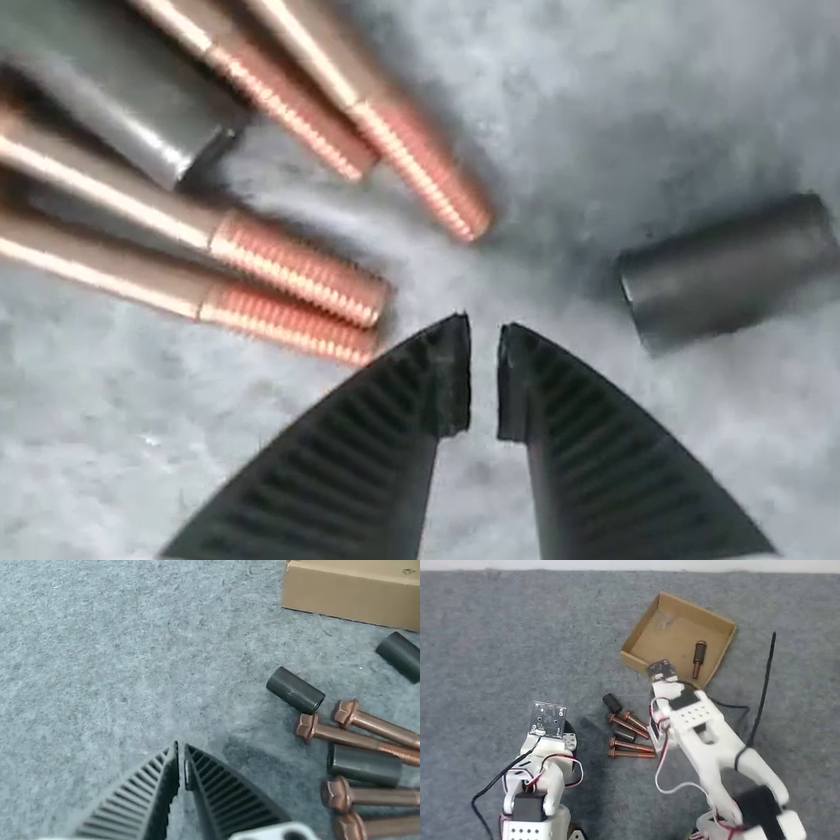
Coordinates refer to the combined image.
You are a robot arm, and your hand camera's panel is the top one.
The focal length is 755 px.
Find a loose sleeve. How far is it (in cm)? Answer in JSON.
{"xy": [730, 267], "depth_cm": 12.6}
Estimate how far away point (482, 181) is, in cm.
13.0
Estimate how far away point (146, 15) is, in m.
0.117
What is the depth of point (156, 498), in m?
0.159
